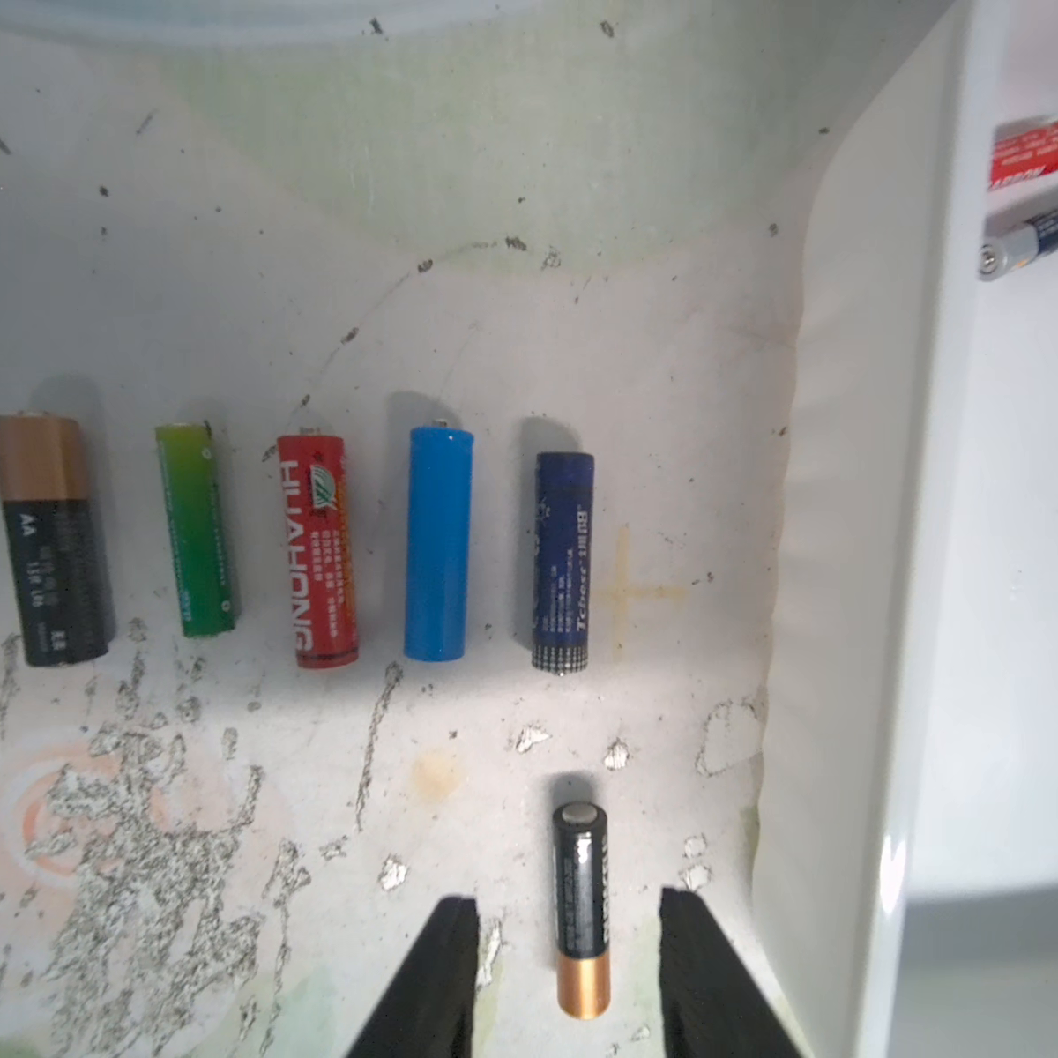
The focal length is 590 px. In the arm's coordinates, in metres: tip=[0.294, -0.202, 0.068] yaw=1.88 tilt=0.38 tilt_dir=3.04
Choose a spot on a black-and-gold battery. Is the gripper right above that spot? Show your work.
Black-and-gold battery: pixel (581, 853)
Spot straight below the gripper: (535, 744)
Error right in the image ≈ 0.009 m
Error up in the image ≈ -0.021 m
Image right, in the arm's axes = (cos(yaw), sin(yaw)) = (cos(1.88), sin(1.88)) = (-0.304, 0.953)
Image up, in the arm's axes = (-sin(yaw), cos(yaw)) = (-0.953, -0.304)
Move = error right × image right + error up × image up = 0.009 × (-0.304, 0.953) + (-0.021) × (-0.953, -0.304) = (0.017, 0.015) m
Goal = tip + move = (0.294, -0.202) + (0.017, 0.015) = (0.311, -0.187) m
Distance to move = √(0.017² + 0.015²) = 0.023 m
Lined up (within 0.02 m)? 0.023 ≥ 0.02, so no
